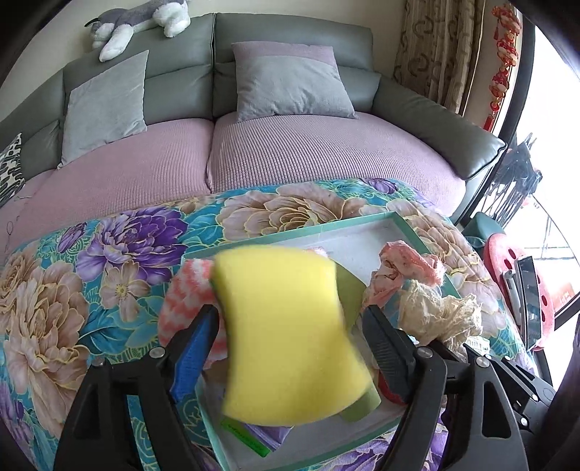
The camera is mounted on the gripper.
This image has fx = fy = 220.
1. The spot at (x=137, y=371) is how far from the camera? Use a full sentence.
The spot at (x=137, y=371) has a depth from the camera of 5.7 cm.
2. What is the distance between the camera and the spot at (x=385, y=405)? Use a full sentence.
From the viewpoint of this photo, the spot at (x=385, y=405) is 16.0 cm away.
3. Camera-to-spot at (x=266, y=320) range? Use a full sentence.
The distance between the lens and the spot at (x=266, y=320) is 10.5 cm.
